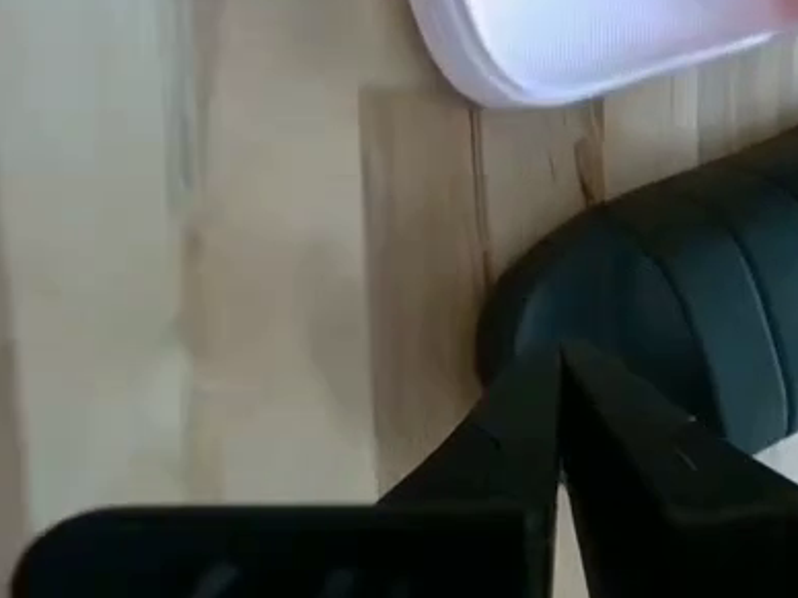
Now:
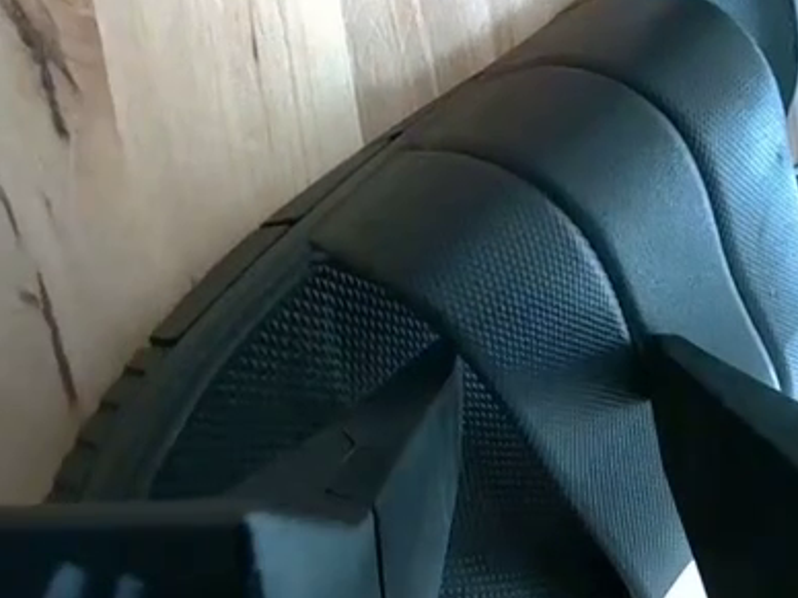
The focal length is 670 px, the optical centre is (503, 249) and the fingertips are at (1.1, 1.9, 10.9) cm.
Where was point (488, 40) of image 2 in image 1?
[773, 123]
